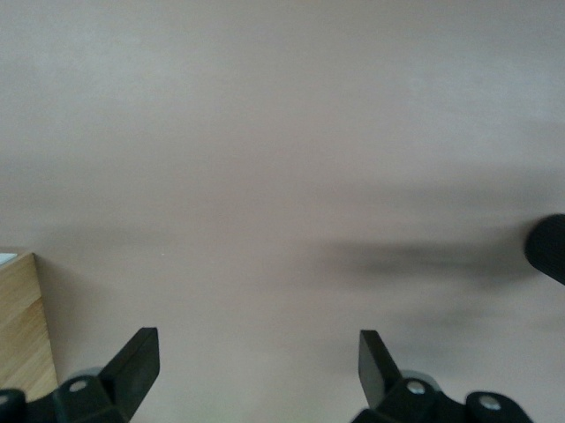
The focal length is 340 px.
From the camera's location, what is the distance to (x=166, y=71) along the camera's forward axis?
445mm

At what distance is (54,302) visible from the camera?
539 millimetres

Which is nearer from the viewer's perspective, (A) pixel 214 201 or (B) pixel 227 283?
(A) pixel 214 201

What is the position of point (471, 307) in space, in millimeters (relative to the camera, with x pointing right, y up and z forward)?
(307, -156, 557)

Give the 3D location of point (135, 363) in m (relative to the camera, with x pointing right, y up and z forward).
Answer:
(-0.056, -0.056, 0.126)

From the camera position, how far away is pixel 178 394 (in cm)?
59.7

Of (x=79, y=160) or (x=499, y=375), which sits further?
(x=499, y=375)

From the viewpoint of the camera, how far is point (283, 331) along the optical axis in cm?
56.3

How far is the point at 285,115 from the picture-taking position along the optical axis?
0.464m

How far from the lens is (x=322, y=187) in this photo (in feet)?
1.620

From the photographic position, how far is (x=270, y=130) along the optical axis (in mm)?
469

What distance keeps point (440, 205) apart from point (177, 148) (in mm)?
390

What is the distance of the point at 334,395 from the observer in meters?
0.603

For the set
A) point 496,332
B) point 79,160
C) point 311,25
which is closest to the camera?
point 311,25

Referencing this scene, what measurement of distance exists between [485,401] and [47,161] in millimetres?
558

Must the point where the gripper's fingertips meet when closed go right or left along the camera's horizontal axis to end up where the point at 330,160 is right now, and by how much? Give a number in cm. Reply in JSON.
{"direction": "right", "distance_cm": 7.6}

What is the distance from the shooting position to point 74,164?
47.7 cm

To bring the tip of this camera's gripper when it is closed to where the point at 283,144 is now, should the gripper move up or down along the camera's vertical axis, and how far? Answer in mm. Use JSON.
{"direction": "up", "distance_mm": 154}

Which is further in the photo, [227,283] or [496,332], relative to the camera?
[496,332]

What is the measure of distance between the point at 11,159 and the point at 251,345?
45.0 centimetres

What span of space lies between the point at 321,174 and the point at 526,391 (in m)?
0.549

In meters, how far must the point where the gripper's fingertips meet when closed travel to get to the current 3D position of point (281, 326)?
0.417

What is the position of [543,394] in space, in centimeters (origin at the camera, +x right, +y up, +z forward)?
(46.5, -32.7, 61.0)

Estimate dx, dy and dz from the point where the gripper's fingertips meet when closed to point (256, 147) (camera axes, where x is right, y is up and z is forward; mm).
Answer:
(-29, 151, 312)

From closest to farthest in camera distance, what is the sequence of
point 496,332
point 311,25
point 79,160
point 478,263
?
point 311,25 → point 79,160 → point 478,263 → point 496,332

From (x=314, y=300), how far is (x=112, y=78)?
0.432 meters

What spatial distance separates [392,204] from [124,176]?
1.279 feet
